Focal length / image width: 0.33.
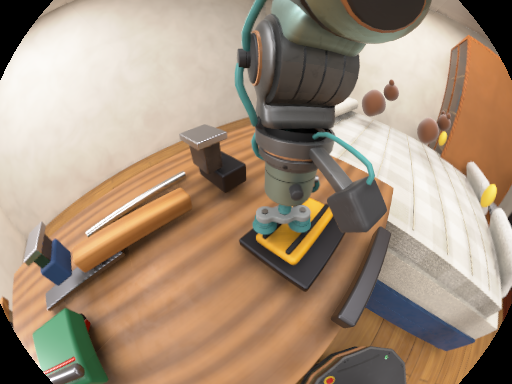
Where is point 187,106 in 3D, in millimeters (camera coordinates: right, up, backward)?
(-1075, 1342, -2255)

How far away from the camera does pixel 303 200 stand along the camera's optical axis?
16.2 centimetres

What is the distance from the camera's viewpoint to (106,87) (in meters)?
1.198

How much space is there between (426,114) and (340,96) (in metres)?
2.882

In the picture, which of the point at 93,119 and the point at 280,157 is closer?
the point at 280,157

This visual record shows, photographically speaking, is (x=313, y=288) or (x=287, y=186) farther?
(x=313, y=288)

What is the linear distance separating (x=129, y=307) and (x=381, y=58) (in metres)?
3.170

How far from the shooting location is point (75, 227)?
26.0cm

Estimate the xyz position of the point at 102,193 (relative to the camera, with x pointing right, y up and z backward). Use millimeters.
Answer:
(-1997, -20, -1544)

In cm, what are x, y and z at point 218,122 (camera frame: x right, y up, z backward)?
(-68.8, 127.5, -285.6)

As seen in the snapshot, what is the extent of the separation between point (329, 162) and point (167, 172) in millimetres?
443

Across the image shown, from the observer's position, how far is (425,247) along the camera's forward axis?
1.185 ft

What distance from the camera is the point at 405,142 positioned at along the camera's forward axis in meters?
1.082

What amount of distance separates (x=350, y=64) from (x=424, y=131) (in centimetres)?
140.2

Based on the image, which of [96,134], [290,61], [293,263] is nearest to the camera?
[290,61]

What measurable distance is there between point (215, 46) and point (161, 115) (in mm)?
1430

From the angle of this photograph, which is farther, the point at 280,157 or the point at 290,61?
the point at 280,157

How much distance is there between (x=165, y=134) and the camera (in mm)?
2225

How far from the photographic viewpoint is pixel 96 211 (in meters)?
0.309

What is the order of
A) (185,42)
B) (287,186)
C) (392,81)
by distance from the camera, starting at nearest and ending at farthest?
1. (287,186)
2. (392,81)
3. (185,42)

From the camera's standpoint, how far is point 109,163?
1714mm

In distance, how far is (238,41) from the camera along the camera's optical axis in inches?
83.87

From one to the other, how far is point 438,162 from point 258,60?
187.1cm
